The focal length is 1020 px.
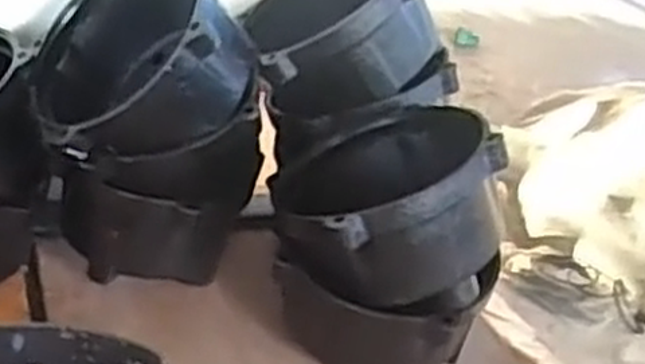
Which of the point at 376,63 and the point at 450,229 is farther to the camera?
the point at 376,63

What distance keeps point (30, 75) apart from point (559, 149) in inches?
52.14

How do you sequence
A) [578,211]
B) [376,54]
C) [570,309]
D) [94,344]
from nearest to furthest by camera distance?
1. [94,344]
2. [376,54]
3. [570,309]
4. [578,211]

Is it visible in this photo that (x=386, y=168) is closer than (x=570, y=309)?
Yes

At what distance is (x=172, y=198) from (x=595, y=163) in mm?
1258

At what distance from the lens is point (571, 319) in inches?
58.92

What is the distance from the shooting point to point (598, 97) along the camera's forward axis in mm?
1823

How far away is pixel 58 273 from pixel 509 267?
103.9 centimetres

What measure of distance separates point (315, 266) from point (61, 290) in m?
0.19

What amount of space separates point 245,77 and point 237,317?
0.16m

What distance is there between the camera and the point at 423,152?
2.097ft

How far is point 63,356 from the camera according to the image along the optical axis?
531mm

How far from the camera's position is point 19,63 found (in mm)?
587

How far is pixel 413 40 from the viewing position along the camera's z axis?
0.64 m

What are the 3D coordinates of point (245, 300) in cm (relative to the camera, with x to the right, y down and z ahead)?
(-5.1, 7.8, 67.4)

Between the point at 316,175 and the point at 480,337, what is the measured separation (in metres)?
0.15

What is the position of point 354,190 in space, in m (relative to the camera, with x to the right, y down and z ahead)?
(0.020, 0.005, 0.645)

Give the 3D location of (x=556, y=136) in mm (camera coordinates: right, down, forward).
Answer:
(407, -79, 1798)

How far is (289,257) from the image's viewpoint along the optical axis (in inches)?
22.59

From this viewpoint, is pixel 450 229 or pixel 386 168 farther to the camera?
pixel 386 168

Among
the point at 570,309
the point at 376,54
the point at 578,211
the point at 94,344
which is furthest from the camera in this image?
the point at 578,211

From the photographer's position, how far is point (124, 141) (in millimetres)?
581

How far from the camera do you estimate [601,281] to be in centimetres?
155.8
